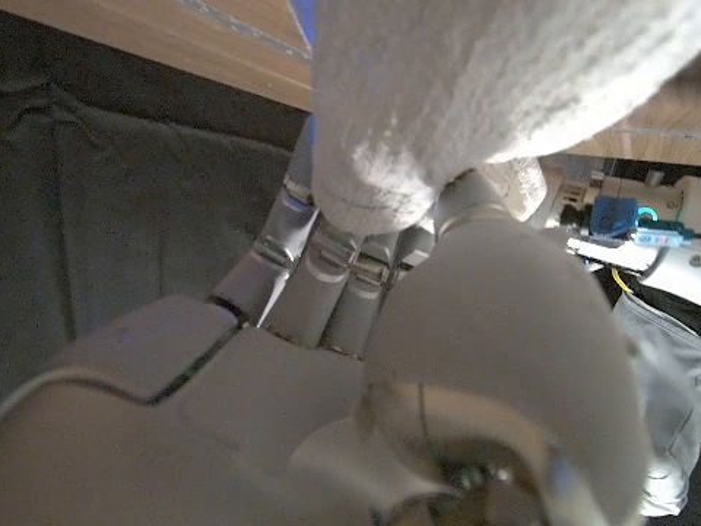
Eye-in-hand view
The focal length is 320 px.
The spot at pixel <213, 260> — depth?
22.6 in.
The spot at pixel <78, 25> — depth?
14.0 in.
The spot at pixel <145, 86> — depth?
17.7 in.
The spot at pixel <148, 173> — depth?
18.7 in.
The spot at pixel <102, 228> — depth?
17.9 in.
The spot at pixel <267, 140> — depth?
23.3 in.
